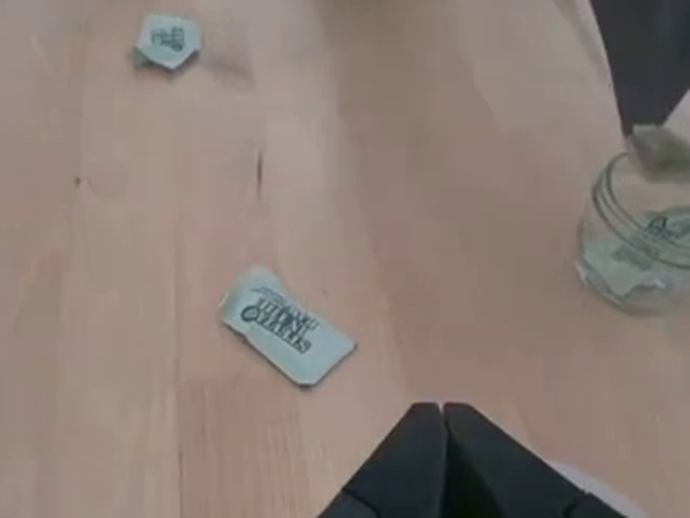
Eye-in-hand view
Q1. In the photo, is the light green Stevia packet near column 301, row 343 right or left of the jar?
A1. Left.

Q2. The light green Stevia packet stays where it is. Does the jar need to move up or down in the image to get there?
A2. Down.

